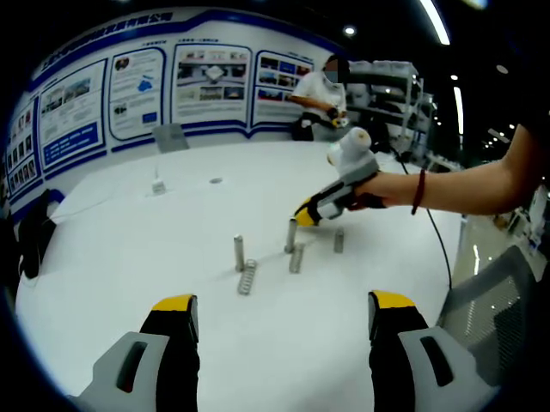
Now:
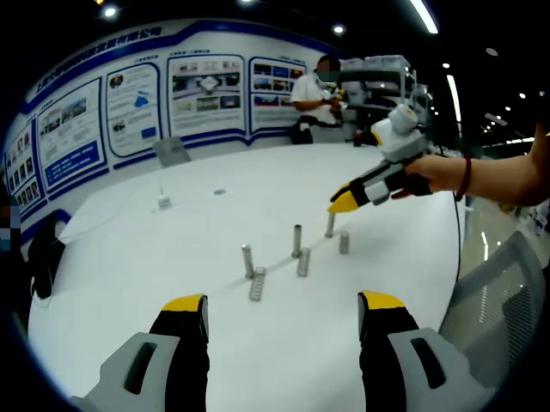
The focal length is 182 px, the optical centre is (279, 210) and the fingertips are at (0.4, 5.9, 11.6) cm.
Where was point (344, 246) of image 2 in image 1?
[338, 245]
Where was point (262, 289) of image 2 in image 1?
[252, 282]
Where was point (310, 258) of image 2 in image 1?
[303, 254]
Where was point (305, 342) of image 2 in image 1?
[296, 341]
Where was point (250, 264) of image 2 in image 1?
[241, 256]
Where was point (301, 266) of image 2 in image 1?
[293, 262]
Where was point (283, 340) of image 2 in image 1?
[272, 337]
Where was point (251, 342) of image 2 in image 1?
[238, 337]
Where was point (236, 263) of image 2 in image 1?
[228, 255]
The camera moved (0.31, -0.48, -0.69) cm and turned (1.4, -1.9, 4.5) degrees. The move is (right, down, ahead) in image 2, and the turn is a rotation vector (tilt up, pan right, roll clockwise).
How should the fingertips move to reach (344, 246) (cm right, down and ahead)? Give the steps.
Match in image 1: (338, 245)
Lens distortion: small
Without the rotation = (338, 245) rotated by (-1.4, 1.9, -4.5) degrees = (348, 245)
Parallax in x = 348 - 344 = 4 px, too small to triangulate
Depth ~ 30.1 cm
Right of the camera ~ 11.4 cm
Down from the camera ~ 6.4 cm
Offset = (right, down, depth) - fingertips = (11.4, 6.4, 30.1) - (0.4, 5.9, 11.6) = (11.0, 0.5, 18.5) cm
Between the fingers? no
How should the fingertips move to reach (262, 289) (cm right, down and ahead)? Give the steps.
Match in image 1: (252, 282)
Lens distortion: small
Without the rotation = (252, 282) rotated by (-1.4, 1.9, -4.5) degrees = (264, 289)
Parallax in x = 264 - 262 = 2 px, too small to triangulate
Depth ~ 23.6 cm
Right of the camera ~ -2.3 cm
Down from the camera ~ 11.0 cm
Offset = (right, down, depth) - fingertips = (-2.3, 11.0, 23.6) - (0.4, 5.9, 11.6) = (-2.7, 5.1, 12.0) cm
Between the fingers? no
